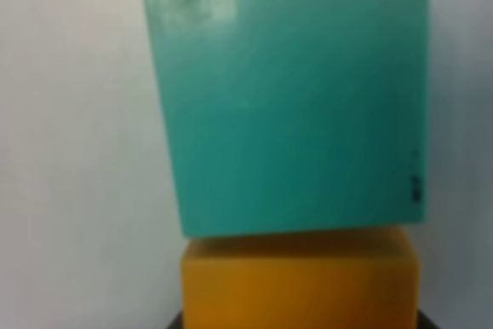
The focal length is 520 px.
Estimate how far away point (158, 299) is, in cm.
12.9
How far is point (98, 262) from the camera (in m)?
0.124
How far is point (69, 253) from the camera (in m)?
0.124
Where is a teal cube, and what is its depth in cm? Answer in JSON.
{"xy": [294, 94], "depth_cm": 7.8}
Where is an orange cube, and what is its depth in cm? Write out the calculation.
Location: (301, 319)
Edge pixels: (184, 316), (416, 316)
Apparent span = 416 - 184 = 232 px
Actual span ~ 4.2 cm
Distance from the camera = focal length * actual span / apparent span = 520 * 4.2 / 232 = 9.4 cm
